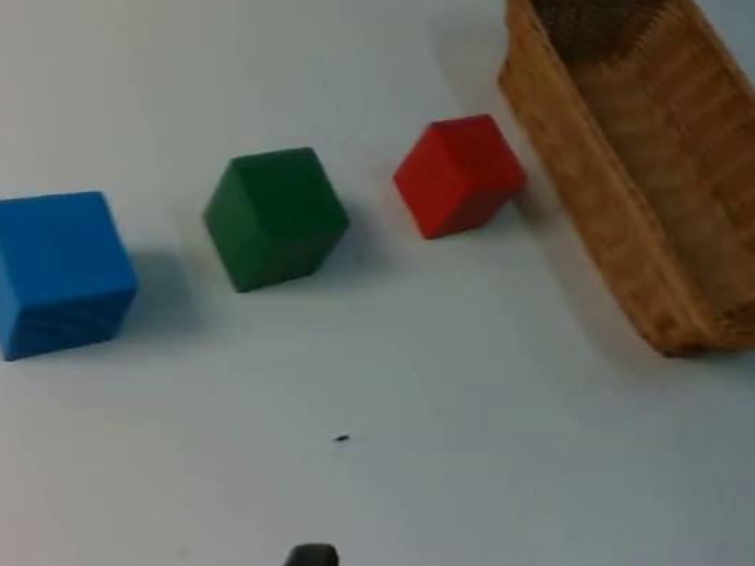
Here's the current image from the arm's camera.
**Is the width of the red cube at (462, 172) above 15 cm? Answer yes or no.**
no

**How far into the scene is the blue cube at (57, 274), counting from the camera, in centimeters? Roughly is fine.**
37

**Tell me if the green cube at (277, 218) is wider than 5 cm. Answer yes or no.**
yes

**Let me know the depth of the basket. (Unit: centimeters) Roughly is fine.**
67

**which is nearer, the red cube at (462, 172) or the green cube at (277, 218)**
green cube

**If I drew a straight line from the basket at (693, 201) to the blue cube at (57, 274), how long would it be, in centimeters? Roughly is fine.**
49

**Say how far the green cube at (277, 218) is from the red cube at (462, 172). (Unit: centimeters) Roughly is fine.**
13

